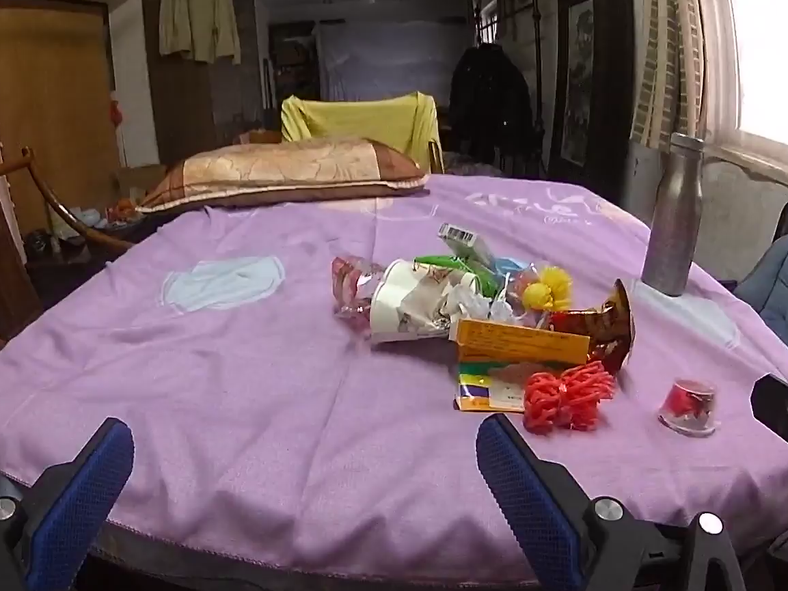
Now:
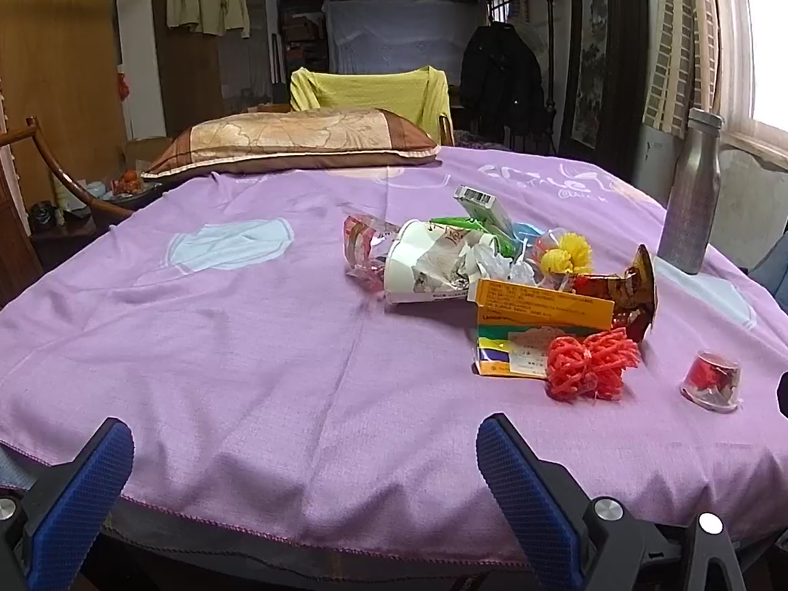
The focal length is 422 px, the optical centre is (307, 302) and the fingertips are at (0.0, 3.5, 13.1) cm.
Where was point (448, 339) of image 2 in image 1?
[431, 376]
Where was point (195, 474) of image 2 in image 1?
[194, 508]
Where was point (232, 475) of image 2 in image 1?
[228, 509]
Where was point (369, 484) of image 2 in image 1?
[354, 516]
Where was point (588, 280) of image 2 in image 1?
[566, 315]
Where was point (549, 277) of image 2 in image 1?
[528, 313]
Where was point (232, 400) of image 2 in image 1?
[227, 438]
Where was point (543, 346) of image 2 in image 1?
[522, 380]
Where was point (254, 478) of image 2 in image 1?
[249, 512]
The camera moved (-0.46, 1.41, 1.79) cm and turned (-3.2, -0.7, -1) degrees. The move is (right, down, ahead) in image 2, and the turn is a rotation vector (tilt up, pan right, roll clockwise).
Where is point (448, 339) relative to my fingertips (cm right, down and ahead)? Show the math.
Match in image 1: (431, 376)
Lens distortion: too large to triangulate
Depth ≈ 29.8 cm
Right of the camera ≈ 10.4 cm
Down from the camera ≈ 2.7 cm
Offset = (right, down, depth) - fingertips = (10.4, 2.7, 29.8) - (0.0, 3.5, 13.1) = (10.4, -0.8, 16.7) cm
If I closed now, would that point be between the fingertips? no
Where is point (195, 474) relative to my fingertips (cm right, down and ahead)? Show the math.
Match in image 1: (194, 508)
Lens distortion: too large to triangulate
Depth ≈ 20.2 cm
Right of the camera ≈ -5.9 cm
Down from the camera ≈ 9.0 cm
Offset = (right, down, depth) - fingertips = (-5.9, 9.0, 20.2) - (0.0, 3.5, 13.1) = (-5.9, 5.5, 7.1) cm
If I closed now, would that point be between the fingertips? no
